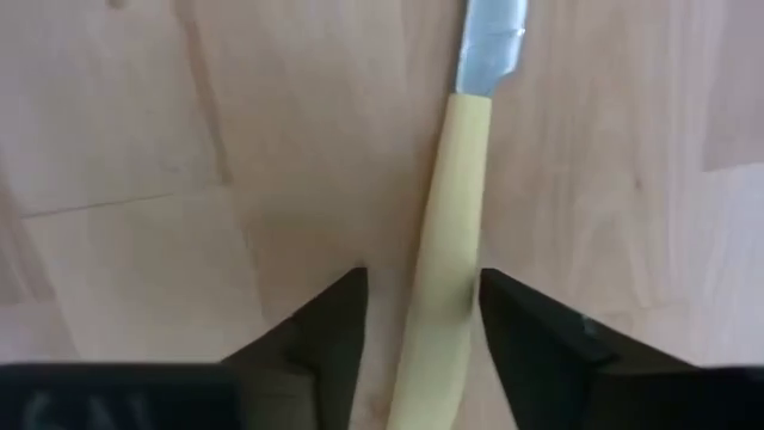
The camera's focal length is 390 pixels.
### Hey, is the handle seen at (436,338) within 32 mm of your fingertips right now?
yes

